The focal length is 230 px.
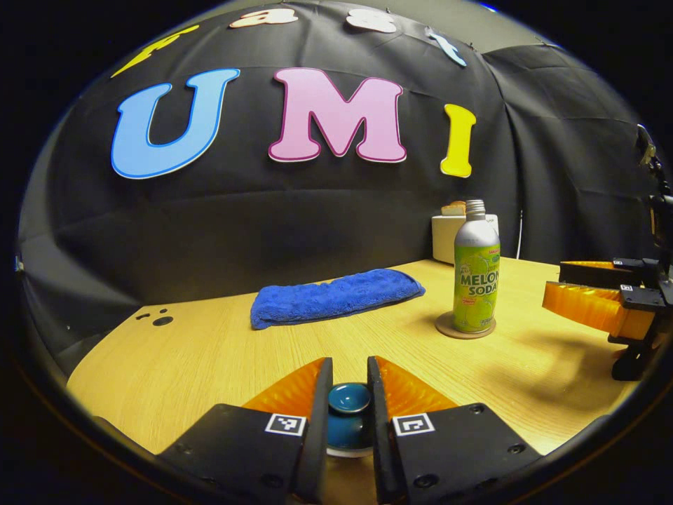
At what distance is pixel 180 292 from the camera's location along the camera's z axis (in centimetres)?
47.2

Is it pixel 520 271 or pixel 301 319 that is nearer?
pixel 301 319

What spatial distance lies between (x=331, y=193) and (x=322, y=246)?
15.3 centimetres

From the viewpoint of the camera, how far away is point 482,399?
0.429ft

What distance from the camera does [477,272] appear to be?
0.738 feet

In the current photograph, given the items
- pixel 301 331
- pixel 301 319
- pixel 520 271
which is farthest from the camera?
pixel 520 271

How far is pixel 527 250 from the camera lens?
1.990 feet

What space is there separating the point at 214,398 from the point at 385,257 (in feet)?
1.892

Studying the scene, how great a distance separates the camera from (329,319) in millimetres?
384

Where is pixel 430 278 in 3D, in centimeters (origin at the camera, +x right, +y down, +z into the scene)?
(23.8, 7.4, 53.4)

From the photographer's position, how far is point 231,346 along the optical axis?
0.999ft

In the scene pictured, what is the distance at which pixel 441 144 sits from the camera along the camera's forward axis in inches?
22.42

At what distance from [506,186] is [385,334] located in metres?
0.847

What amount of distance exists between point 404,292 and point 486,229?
9.03 inches

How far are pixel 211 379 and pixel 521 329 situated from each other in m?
0.428

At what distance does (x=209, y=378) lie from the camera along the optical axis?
0.700 ft

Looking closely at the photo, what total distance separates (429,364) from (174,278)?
57.2 centimetres

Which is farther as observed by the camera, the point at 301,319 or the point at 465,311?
the point at 301,319

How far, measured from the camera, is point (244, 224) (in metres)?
0.480

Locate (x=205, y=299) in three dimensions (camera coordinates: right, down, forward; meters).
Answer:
(-0.344, 0.135, 0.505)

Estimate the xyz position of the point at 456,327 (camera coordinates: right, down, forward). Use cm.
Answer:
(16.6, 11.8, 26.6)

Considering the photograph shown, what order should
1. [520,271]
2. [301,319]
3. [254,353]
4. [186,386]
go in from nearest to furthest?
[186,386]
[254,353]
[301,319]
[520,271]

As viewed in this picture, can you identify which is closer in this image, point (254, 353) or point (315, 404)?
point (315, 404)
